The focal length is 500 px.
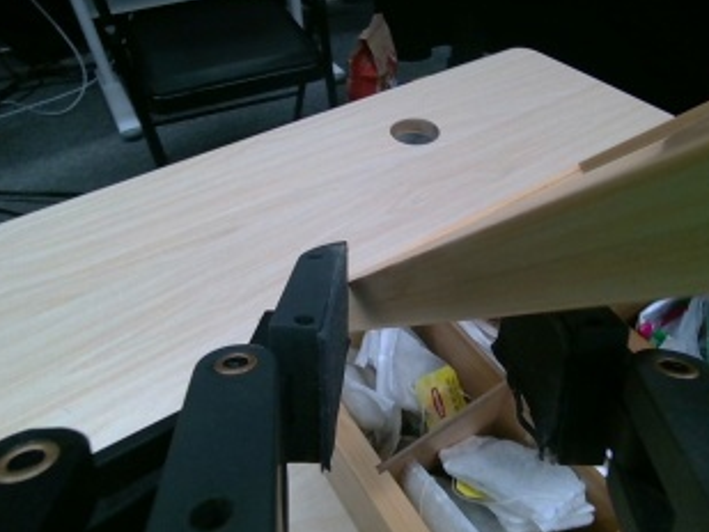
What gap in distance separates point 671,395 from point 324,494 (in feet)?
0.76

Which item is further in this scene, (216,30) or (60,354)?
(216,30)

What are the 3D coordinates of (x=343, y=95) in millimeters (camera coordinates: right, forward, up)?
(-37, 1718, 590)

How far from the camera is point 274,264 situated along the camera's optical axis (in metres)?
0.38

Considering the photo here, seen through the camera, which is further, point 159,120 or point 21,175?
point 21,175

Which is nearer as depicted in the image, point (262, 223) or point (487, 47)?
point (262, 223)

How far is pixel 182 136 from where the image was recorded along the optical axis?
164.3 cm

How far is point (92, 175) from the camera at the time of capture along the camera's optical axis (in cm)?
151.6

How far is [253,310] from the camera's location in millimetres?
347

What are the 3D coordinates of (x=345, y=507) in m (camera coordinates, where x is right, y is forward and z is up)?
(-0.004, 0.256, -0.124)

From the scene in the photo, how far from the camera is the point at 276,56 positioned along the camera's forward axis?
43.05 inches

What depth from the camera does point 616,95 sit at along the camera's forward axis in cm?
53.8

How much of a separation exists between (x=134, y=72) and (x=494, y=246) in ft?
3.89

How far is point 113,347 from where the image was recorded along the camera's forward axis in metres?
0.33

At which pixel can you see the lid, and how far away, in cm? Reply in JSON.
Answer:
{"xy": [643, 228], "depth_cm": 4.4}

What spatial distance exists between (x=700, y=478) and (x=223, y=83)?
3.712 ft

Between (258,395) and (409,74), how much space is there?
186.2cm

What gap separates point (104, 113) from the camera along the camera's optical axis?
1.76m
